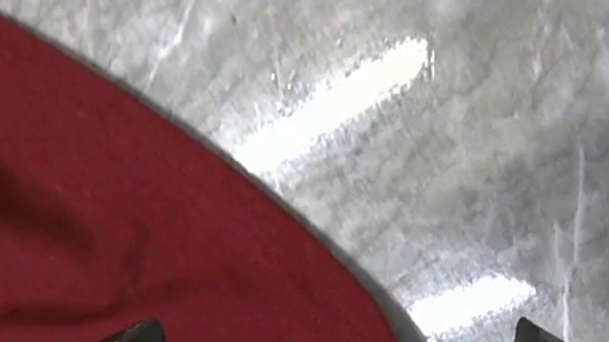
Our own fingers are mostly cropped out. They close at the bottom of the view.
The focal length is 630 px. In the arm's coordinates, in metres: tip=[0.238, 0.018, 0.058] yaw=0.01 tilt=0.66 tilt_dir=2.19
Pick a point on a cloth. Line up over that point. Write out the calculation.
Cloth: pixel (24, 213)
Where the gripper would land: (408, 268)
Error right in the picture ≈ -0.152 m
Error up in the picture ≈ 0.004 m
Picture right, in the arm's axes = (cos(yaw), sin(yaw)) = (cos(0.01), sin(0.01)) = (1.000, 0.010)
Picture up, in the arm's axes = (-sin(yaw), cos(yaw)) = (-0.010, 1.000)
Move = error right * picture right + error up * picture up = -0.152 * (1.000, 0.010) + 0.004 * (-0.010, 1.000) = (-0.152, 0.002) m
Target = tip + move = (0.238, 0.018) + (-0.152, 0.002) = (0.086, 0.020) m
Length of the move = sqrt((-0.152)^2 + 0.002^2) = 0.152 m
Lined up before moving (within 0.02 m)? 0.152 >= 0.02, so no
